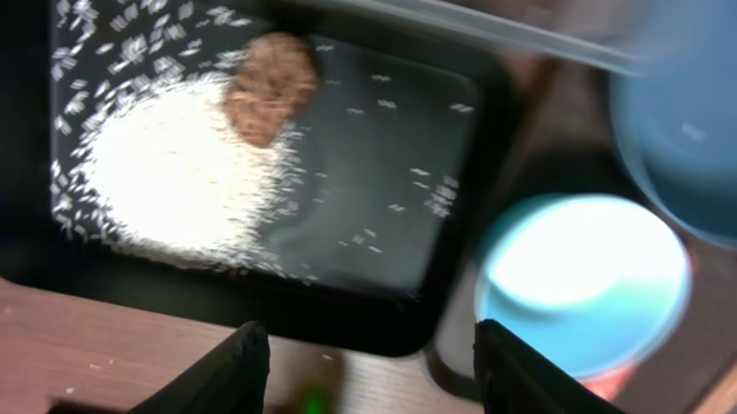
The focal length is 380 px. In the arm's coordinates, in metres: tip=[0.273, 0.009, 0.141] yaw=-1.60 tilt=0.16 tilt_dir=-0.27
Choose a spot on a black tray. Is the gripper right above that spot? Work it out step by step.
Black tray: pixel (357, 315)
Where the gripper would land: (360, 189)
Gap right in the picture ≈ -0.002 m
Gap up in the picture ≈ -0.090 m
Picture right, in the arm's axes = (cos(yaw), sin(yaw)) = (cos(-1.60), sin(-1.60)) = (-0.029, -1.000)
Picture up, in the arm's axes = (-sin(yaw), cos(yaw)) = (1.000, -0.029)
Move = gap right · picture right + gap up · picture up = -0.002 · (-0.029, -1.000) + (-0.090) · (1.000, -0.029) = (-0.090, 0.005) m
New position = tip + move = (0.273, 0.009) + (-0.090, 0.005) = (0.183, 0.014) m
Length of the move = √((-0.090)² + 0.005²) = 0.090 m
Lined up (within 0.02 m)? 0.090 ≥ 0.02, so no
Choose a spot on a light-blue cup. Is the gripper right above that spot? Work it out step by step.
Light-blue cup: pixel (584, 282)
Where the gripper would land: (360, 189)
Gap right in the picture ≈ 0.158 m
Gap up in the picture ≈ -0.066 m
Picture right, in the arm's axes = (cos(yaw), sin(yaw)) = (cos(-1.60), sin(-1.60)) = (-0.029, -1.000)
Picture up, in the arm's axes = (-sin(yaw), cos(yaw)) = (1.000, -0.029)
Move = gap right · picture right + gap up · picture up = 0.158 · (-0.029, -1.000) + (-0.066) · (1.000, -0.029) = (-0.071, -0.156) m
New position = tip + move = (0.273, 0.009) + (-0.071, -0.156) = (0.202, -0.147) m
Length of the move = √((-0.071)² + (-0.156)²) = 0.171 m
Lined up (within 0.02 m)? 0.171 ≥ 0.02, so no
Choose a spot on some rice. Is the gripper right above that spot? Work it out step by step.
Rice: pixel (182, 182)
Where the gripper would land: (360, 189)
Gap right in the picture ≈ -0.114 m
Gap up in the picture ≈ 0.005 m
Picture right, in the arm's axes = (cos(yaw), sin(yaw)) = (cos(-1.60), sin(-1.60)) = (-0.029, -1.000)
Picture up, in the arm's axes = (-sin(yaw), cos(yaw)) = (1.000, -0.029)
Move = gap right · picture right + gap up · picture up = -0.114 · (-0.029, -1.000) + 0.005 · (1.000, -0.029) = (0.008, 0.114) m
New position = tip + move = (0.273, 0.009) + (0.008, 0.114) = (0.281, 0.123) m
Length of the move = √(0.008² + 0.114²) = 0.114 m
Lined up (within 0.02 m)? 0.114 ≥ 0.02, so no
